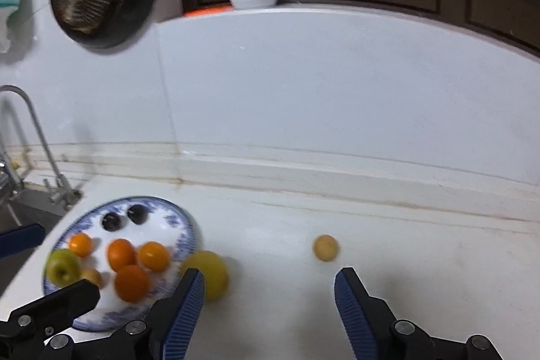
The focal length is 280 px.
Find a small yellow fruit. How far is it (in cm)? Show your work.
Pixel: (325, 248)
Endpoints: (326, 234), (326, 262)
Size in the image = 262 - 234 = 28 px
Actual size ≈ 3.0 cm
Depth = focal length * actual size / size in the image = 280 * 3.0 / 28 = 30.0 cm
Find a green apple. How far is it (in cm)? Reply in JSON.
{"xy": [62, 267], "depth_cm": 24.5}
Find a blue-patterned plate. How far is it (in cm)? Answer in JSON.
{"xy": [176, 222], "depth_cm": 34.0}
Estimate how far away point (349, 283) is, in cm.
10.2
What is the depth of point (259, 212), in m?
0.365
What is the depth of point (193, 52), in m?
0.307
